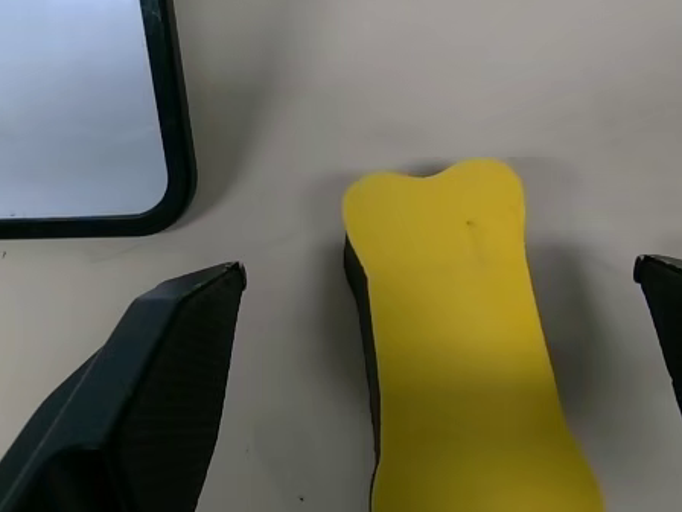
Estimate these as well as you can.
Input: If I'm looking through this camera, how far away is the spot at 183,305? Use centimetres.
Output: ~7.8 centimetres
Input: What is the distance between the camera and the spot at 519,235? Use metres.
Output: ~0.111 metres
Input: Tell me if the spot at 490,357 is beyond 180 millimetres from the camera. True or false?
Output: False
